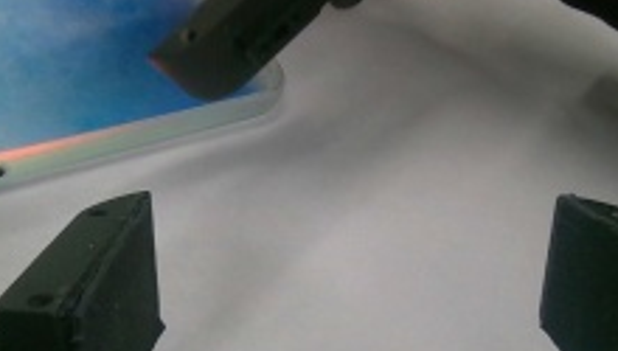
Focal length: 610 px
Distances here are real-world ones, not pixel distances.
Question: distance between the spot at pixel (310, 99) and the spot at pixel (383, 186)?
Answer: about 1.6 in

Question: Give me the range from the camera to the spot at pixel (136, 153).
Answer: about 6.9 in

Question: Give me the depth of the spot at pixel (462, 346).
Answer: about 7.3 in

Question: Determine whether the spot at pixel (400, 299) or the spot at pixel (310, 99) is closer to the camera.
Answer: the spot at pixel (400, 299)

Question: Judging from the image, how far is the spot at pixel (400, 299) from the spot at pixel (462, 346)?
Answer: about 1.0 in

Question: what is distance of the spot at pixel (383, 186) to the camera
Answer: about 8.3 in

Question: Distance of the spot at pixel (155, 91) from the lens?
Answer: about 7.4 in

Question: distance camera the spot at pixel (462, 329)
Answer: about 7.5 in

